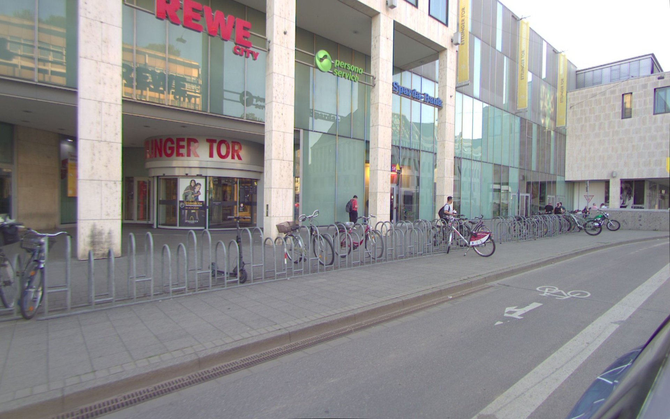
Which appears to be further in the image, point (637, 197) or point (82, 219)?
point (637, 197)

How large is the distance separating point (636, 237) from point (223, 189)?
19.7m

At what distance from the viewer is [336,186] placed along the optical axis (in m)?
17.4

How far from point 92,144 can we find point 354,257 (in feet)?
22.2

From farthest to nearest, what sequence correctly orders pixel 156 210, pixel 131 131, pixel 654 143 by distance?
pixel 654 143 > pixel 156 210 > pixel 131 131

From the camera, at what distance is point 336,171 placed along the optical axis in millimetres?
17353

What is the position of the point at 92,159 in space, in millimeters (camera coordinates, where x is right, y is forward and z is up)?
(-5649, 8222, 1049)

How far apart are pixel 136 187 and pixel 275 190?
1212 centimetres

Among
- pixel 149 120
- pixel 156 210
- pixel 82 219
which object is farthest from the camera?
pixel 156 210

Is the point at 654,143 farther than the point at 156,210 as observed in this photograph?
Yes

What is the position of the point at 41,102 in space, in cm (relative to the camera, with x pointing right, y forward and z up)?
(-895, 1073, 306)

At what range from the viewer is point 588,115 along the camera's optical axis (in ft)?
125

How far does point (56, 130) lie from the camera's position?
593 inches

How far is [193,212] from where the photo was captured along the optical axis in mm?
15896

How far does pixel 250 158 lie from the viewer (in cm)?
1663

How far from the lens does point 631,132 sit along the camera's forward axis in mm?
35166

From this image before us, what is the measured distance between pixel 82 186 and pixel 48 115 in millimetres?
6420

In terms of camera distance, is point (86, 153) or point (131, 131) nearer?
point (86, 153)

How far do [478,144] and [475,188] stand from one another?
326cm

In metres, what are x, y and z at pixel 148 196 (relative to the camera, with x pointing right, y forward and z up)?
(-10.13, 19.26, 0.48)

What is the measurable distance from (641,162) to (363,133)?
33.4m

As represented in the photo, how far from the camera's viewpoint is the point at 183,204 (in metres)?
15.8

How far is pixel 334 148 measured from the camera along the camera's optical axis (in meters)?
17.3
